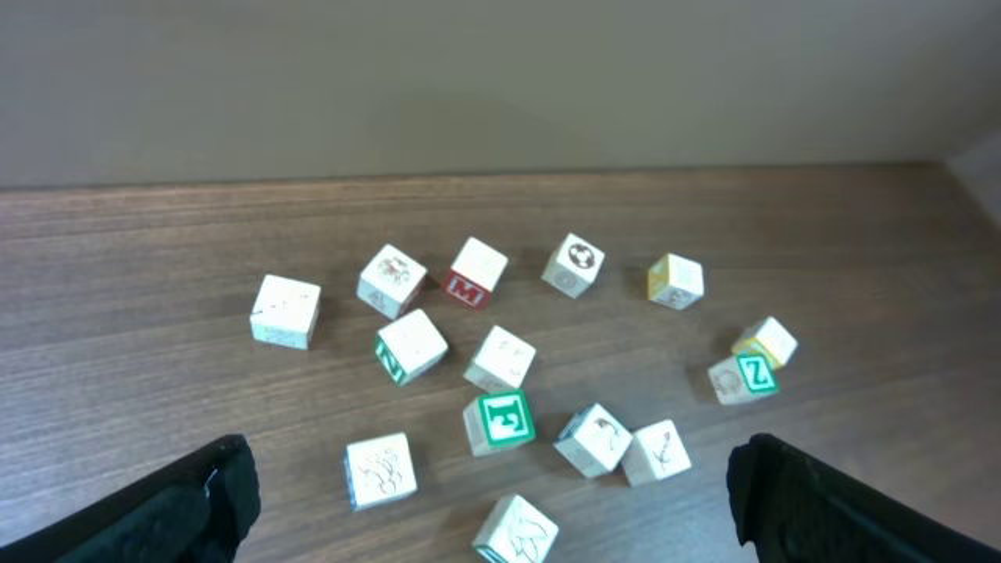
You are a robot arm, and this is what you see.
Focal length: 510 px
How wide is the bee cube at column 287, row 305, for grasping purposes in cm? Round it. About 3 cm, judging by the image.
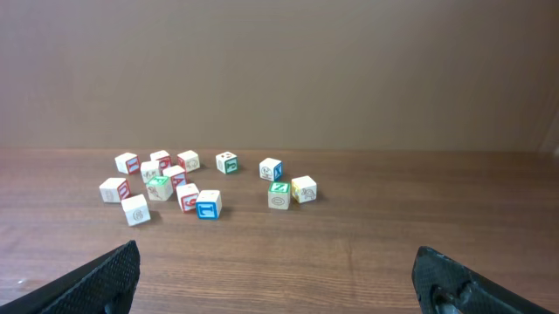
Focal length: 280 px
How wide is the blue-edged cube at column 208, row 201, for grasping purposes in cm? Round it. About 4 cm, judging by the image.
